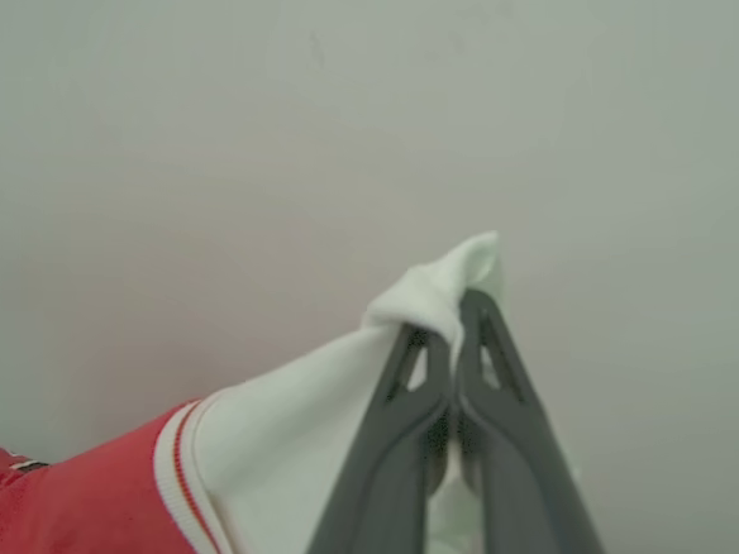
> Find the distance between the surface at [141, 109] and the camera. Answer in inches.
I'd estimate 12.4 inches.
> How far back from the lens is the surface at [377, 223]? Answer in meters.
Roughly 0.306 meters from the viewpoint.
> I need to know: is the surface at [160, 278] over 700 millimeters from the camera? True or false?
False
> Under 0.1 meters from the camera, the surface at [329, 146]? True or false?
False
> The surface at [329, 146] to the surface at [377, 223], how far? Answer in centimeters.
4.3 centimeters or so.
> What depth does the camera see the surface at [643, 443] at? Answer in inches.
It's roughly 12.8 inches from the lens.
